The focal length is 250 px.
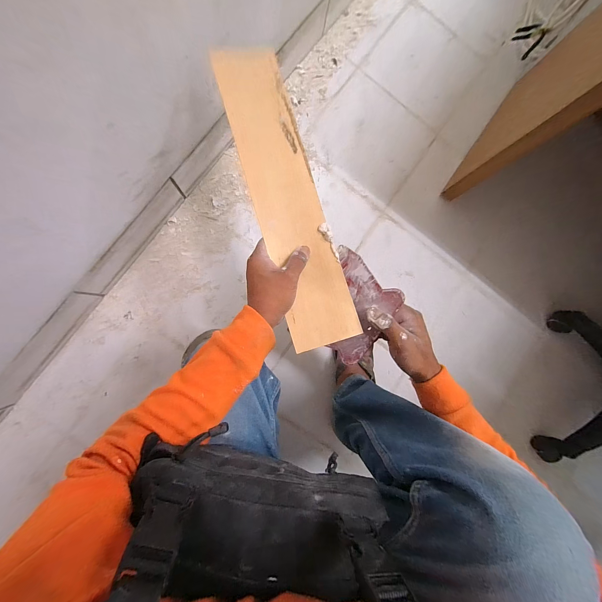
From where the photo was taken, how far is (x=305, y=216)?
1.237 feet

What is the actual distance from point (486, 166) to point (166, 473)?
2.572 ft

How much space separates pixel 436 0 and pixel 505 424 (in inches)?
51.36

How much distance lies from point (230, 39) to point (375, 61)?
524 millimetres

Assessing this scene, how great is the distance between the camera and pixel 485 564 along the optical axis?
18.8cm

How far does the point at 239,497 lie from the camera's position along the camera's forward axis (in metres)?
0.234

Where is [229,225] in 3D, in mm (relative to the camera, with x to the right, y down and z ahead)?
(-184, -195, 653)

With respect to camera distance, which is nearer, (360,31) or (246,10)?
(246,10)

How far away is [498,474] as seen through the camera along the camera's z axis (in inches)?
8.81

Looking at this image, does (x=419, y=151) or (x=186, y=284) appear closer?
(x=186, y=284)

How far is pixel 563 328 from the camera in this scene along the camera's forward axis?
72.4cm

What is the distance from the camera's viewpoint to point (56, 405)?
577 millimetres

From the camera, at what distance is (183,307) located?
62.4cm

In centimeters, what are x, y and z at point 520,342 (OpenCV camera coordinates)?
(65.7, 12.5, 75.9)

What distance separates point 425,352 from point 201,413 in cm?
29.1

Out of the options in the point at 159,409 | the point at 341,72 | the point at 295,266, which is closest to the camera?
the point at 159,409

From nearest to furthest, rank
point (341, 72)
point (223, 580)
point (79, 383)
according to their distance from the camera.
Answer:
point (223, 580), point (79, 383), point (341, 72)

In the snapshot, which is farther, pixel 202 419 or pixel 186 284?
pixel 186 284

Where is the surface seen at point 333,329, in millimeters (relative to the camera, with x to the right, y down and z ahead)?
(46, 40, 359)

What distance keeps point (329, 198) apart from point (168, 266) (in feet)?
1.497

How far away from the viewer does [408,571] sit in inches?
9.10

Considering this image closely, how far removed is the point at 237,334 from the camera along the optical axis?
0.306m

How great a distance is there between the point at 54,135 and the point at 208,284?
372mm
